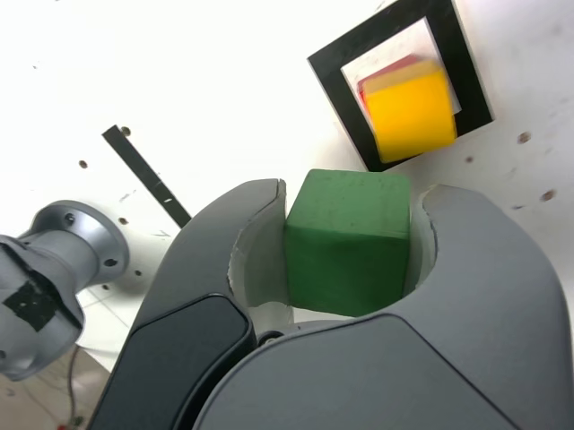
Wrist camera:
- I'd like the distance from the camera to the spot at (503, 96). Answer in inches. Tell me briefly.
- Roughly 9.6 inches from the viewpoint.
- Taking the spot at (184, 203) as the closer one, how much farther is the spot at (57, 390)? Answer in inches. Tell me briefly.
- The spot at (57, 390) is 72.3 inches farther back.
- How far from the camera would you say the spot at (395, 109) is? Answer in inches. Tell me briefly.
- Looks like 7.2 inches.
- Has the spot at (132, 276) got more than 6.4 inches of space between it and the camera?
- yes
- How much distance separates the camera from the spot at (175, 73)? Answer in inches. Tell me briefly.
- I'd say 10.8 inches.
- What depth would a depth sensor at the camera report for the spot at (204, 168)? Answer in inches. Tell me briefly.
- It's about 12.4 inches away.
